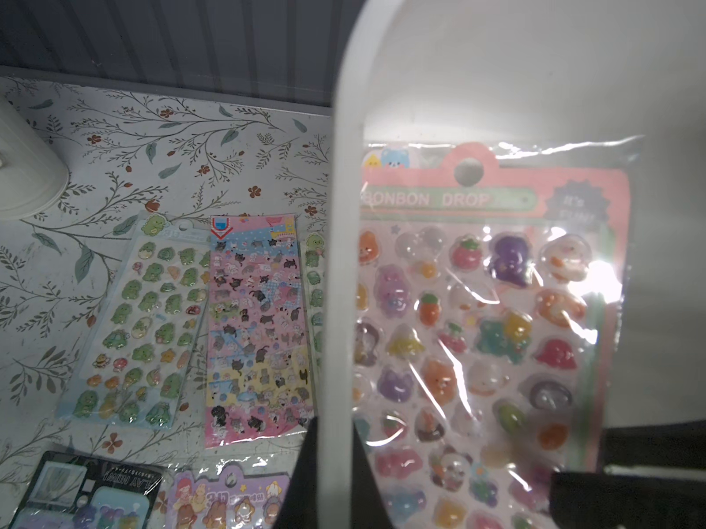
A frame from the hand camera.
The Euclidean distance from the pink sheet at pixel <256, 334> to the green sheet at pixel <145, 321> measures 10.6 cm.
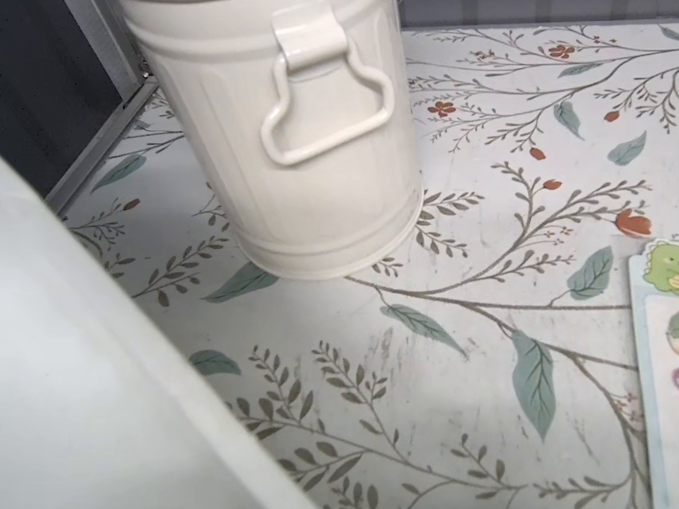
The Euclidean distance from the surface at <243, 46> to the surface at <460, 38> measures 22.4 cm.
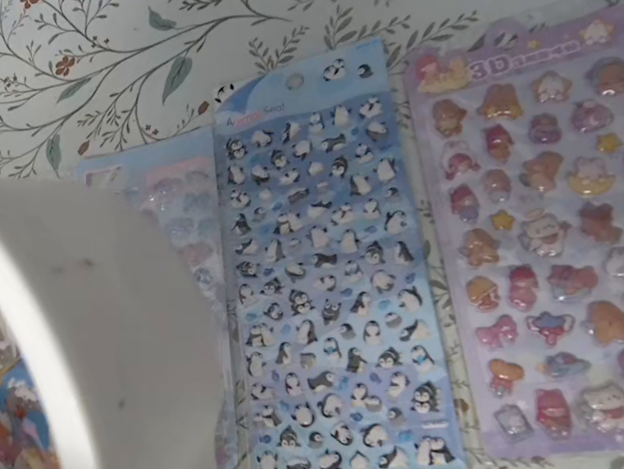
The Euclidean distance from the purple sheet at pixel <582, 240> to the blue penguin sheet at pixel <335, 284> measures 10.6 cm.
